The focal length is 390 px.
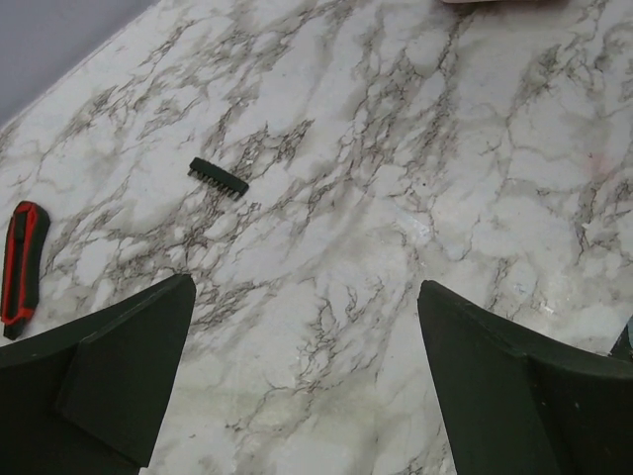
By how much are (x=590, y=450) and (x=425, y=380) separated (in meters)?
0.305

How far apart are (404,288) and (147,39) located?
0.491 meters

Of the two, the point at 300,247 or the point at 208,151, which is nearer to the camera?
the point at 300,247

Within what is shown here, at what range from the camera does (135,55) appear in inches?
20.91

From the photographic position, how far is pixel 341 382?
35.3 centimetres

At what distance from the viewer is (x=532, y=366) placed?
0.236ft

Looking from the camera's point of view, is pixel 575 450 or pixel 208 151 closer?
pixel 575 450

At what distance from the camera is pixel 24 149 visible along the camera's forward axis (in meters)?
0.493

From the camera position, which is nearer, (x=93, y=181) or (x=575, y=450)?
(x=575, y=450)

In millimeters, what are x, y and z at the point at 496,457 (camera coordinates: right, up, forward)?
(40, -48, 86)

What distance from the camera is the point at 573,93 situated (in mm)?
433

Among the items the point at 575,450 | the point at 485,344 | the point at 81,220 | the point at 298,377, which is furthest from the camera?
the point at 81,220

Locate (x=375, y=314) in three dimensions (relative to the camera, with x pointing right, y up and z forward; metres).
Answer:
(0.054, -0.069, 0.372)

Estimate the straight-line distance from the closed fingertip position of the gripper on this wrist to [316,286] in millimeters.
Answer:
240

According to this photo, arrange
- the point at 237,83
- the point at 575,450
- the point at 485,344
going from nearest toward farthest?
the point at 575,450 < the point at 485,344 < the point at 237,83

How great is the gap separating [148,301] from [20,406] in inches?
1.96

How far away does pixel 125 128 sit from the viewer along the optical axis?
48.7 centimetres

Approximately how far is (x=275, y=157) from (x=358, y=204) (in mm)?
113

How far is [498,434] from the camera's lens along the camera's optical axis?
0.278ft

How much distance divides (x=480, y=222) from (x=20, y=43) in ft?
1.941

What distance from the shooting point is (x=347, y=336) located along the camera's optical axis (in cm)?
36.7

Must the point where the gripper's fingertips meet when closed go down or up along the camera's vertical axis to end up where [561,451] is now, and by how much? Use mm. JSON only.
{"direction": "down", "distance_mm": 17}

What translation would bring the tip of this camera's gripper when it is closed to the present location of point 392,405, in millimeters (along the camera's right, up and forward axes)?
(71, -126, 193)

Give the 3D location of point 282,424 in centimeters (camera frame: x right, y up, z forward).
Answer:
(-3.3, -16.3, 34.6)

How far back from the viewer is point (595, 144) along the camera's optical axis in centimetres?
40.8

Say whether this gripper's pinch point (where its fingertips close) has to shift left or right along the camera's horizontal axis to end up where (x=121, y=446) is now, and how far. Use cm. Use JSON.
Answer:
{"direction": "left", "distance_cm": 4.5}

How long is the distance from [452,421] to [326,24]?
1.725ft
